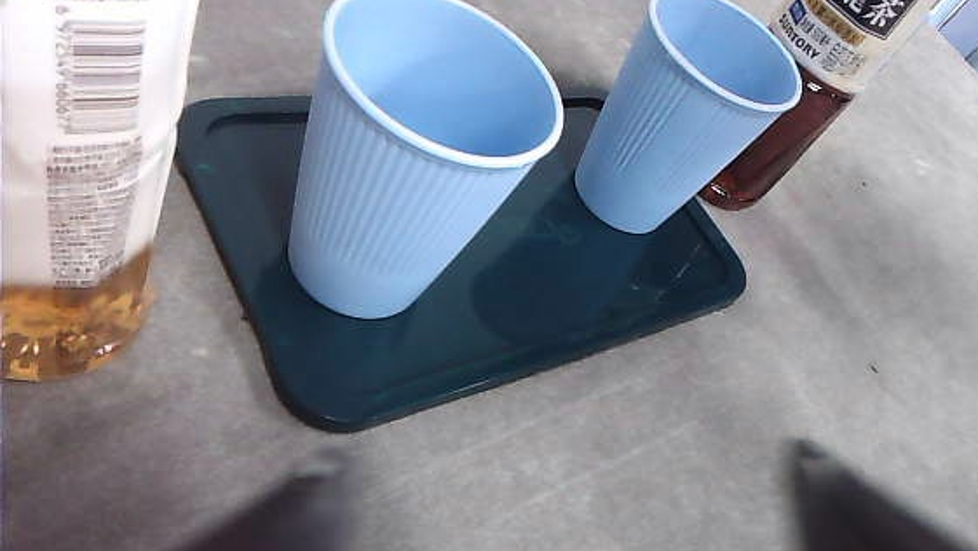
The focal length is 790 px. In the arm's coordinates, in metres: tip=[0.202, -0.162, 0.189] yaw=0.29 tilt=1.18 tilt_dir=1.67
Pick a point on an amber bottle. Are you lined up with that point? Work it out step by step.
Amber bottle: pixel (86, 117)
Where the gripper would land if it went straight down: below the picture
Gap right in the picture ≈ -0.106 m
Gap up in the picture ≈ 0.094 m
Picture right, in the arm's axes = (cos(yaw), sin(yaw)) = (cos(0.29), sin(0.29)) = (0.958, 0.286)
Picture up, in the arm's axes = (-sin(yaw), cos(yaw)) = (-0.286, 0.958)
Move = gap right · picture right + gap up · picture up = -0.106 · (0.958, 0.286) + 0.094 · (-0.286, 0.958) = (-0.128, 0.060) m
New position = tip + move = (0.202, -0.162) + (-0.128, 0.060) = (0.074, -0.102) m
Length of the move = √((-0.128)² + 0.060²) = 0.141 m
Lined up (within 0.02 m)? 0.141 ≥ 0.02, so no
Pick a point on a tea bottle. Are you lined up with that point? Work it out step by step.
Tea bottle: pixel (837, 32)
Where the gripper would land if it went straight down: below the picture
Gap right in the picture ≈ 0.167 m
Gap up in the picture ≈ 0.319 m
Picture right, in the arm's axes = (cos(yaw), sin(yaw)) = (cos(0.29), sin(0.29)) = (0.958, 0.286)
Picture up, in the arm's axes = (-sin(yaw), cos(yaw)) = (-0.286, 0.958)
Move = gap right · picture right + gap up · picture up = 0.167 · (0.958, 0.286) + 0.319 · (-0.286, 0.958) = (0.069, 0.353) m
New position = tip + move = (0.202, -0.162) + (0.069, 0.353) = (0.271, 0.191) m
Length of the move = √(0.069² + 0.353²) = 0.360 m
Lined up (within 0.02 m)? 0.360 ≥ 0.02, so no
